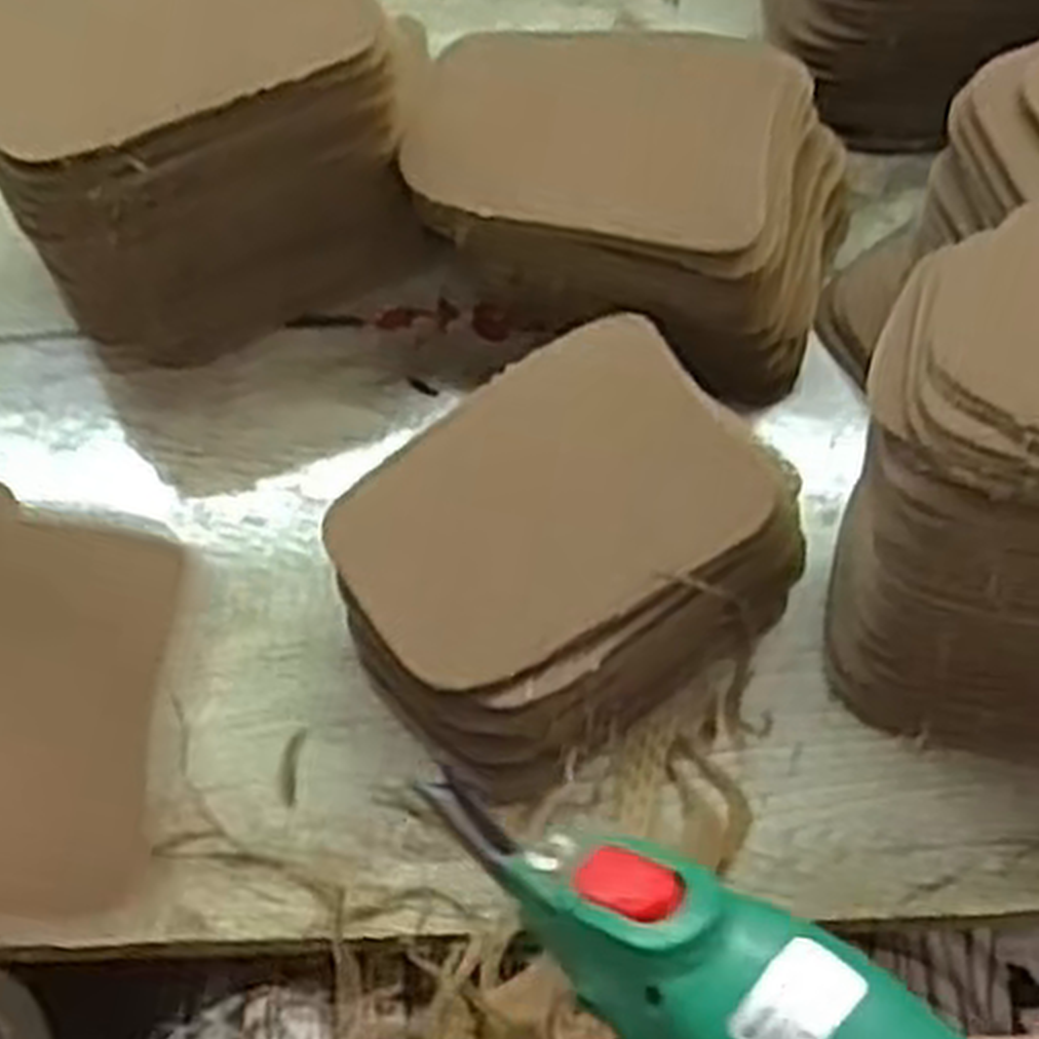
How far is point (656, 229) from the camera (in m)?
0.473
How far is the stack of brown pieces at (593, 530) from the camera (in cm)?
45.0
